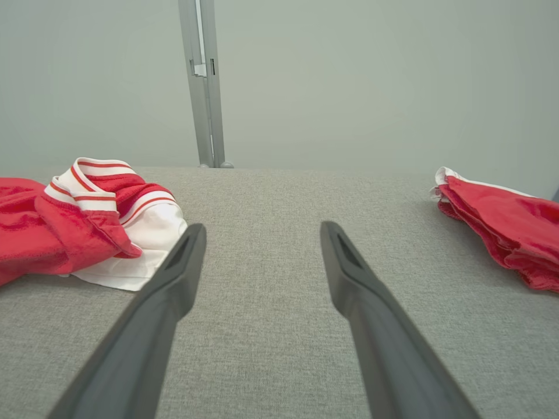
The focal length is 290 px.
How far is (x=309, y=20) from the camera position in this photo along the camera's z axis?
0.617 meters

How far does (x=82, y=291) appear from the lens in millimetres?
226

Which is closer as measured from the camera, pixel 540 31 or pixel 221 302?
pixel 221 302

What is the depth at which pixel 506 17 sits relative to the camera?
2.022 feet

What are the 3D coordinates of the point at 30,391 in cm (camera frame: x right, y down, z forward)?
(-15.9, 11.8, 16.5)

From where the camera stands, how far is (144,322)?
65mm

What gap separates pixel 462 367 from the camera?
200mm

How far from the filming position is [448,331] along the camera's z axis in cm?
22.1

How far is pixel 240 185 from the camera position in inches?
15.84

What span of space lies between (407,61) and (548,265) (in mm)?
562

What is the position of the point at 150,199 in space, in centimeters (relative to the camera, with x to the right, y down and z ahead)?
(-12.4, -1.0, 26.7)

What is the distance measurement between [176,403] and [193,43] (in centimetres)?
68.9

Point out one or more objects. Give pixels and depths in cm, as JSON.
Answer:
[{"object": "folded garment", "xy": [526, 233], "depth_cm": 25.6}]

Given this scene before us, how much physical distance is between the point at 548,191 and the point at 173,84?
1049mm

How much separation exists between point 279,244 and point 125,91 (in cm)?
64.3

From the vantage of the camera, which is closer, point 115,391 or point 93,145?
point 115,391

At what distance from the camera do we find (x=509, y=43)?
2.111ft

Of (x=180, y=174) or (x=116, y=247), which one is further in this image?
(x=180, y=174)
